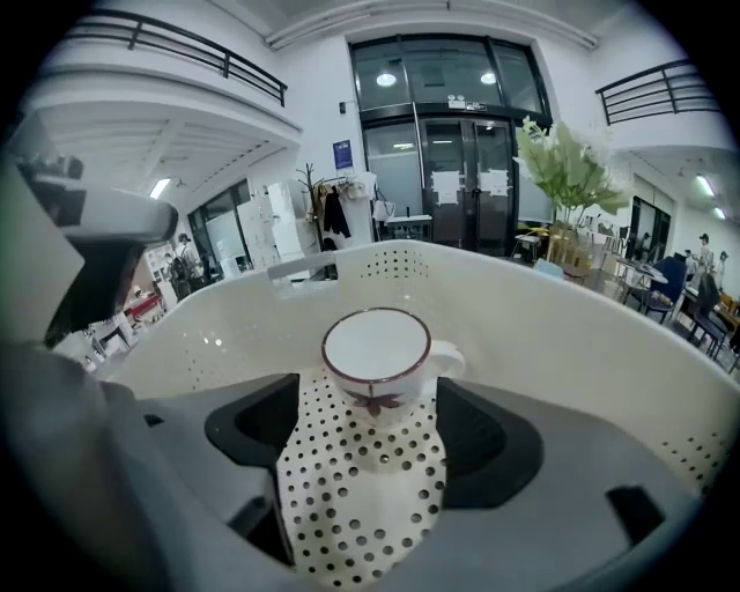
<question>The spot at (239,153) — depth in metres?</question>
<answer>Approx. 2.39m</answer>
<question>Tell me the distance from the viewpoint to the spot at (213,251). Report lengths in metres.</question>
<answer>Approx. 4.18m</answer>
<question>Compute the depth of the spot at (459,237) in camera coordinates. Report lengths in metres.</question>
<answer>Approx. 2.85m</answer>
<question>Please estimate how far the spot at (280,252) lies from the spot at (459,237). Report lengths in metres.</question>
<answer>Approx. 3.19m</answer>
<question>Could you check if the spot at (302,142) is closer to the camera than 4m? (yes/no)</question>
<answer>Yes</answer>
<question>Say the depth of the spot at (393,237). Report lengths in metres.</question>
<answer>Approx. 3.16m</answer>
